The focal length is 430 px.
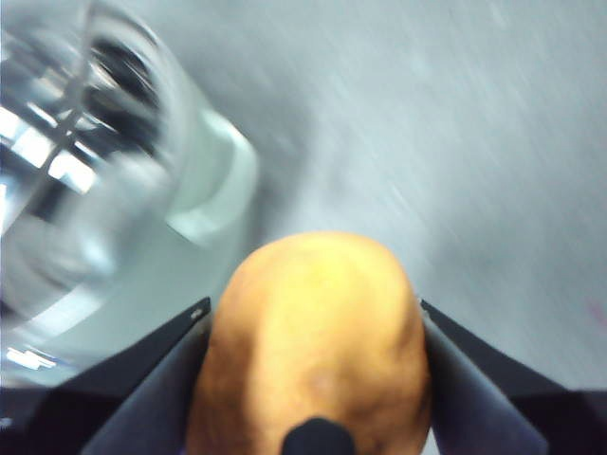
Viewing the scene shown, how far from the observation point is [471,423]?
9.1cm

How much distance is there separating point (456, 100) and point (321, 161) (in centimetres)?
12.9

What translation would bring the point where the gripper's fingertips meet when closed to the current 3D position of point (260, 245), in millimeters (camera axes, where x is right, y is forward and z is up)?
(-43, 229, 10)

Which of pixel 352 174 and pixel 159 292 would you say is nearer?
pixel 159 292

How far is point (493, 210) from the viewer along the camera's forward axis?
33.5 centimetres

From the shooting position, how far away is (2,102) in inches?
9.34

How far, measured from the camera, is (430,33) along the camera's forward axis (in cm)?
40.5

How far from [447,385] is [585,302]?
0.255 meters

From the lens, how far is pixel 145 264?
23.4cm

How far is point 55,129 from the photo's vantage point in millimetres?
247

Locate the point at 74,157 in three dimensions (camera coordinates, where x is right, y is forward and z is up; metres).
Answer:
(-0.133, 0.242, 0.039)

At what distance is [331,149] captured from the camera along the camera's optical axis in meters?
0.382

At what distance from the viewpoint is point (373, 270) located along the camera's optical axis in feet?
0.327

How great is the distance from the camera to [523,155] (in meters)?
0.346

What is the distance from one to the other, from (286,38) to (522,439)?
43.2 centimetres

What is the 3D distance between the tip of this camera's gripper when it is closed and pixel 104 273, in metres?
0.140

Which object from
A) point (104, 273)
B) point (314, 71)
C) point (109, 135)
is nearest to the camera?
point (104, 273)

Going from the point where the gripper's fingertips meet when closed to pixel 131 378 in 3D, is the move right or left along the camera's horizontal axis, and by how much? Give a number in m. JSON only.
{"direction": "left", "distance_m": 0.034}

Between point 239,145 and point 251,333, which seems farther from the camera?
point 239,145

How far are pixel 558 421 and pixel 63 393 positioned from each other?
73mm

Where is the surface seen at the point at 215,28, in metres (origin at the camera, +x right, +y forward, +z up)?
(-0.102, 0.459, 0.211)

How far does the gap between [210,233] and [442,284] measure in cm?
17.6

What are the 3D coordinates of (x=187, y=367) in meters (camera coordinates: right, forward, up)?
(-0.030, 0.104, -0.034)

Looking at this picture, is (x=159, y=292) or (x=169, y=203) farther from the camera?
(x=159, y=292)

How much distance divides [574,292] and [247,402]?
11.70 inches

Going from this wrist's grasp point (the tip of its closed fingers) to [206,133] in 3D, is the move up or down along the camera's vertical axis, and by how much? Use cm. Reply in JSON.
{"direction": "up", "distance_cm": 8.2}

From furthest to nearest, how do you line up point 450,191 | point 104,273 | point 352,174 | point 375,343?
1. point 352,174
2. point 450,191
3. point 104,273
4. point 375,343
